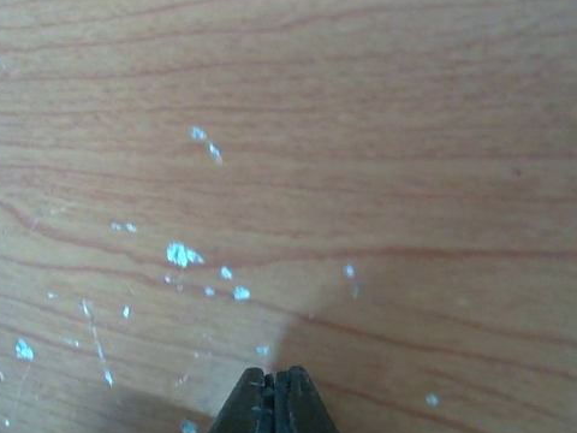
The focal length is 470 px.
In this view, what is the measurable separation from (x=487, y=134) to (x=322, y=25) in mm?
38

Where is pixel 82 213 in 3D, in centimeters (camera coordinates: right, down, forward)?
(-5.1, -0.1, 11.4)

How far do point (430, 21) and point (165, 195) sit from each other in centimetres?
6.6

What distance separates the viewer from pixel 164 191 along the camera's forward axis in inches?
4.21

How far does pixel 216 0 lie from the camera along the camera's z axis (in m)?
0.10

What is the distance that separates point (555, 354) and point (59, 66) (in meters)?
0.12

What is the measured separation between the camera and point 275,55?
0.10m

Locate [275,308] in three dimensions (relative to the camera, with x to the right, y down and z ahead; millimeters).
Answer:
(-3, 19, 99)

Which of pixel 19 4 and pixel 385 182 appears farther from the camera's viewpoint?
pixel 19 4

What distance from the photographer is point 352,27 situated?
0.09 m

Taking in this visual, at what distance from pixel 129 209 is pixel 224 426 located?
0.06 meters

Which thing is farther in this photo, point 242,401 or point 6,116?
point 6,116

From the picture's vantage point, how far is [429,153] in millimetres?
89

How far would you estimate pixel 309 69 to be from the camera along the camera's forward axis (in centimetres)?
9.6

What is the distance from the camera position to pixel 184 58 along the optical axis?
10.5 cm

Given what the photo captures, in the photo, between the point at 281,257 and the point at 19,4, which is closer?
the point at 281,257

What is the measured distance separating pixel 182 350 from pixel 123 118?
0.06 m

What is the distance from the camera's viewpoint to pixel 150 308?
10.9 cm

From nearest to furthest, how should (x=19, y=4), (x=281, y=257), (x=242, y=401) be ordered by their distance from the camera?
(x=242, y=401) < (x=281, y=257) < (x=19, y=4)

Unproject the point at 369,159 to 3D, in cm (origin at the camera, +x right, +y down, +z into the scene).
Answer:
(1.6, -1.1, 9.2)

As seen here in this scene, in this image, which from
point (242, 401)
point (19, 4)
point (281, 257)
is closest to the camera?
point (242, 401)

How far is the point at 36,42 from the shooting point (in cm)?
11.8
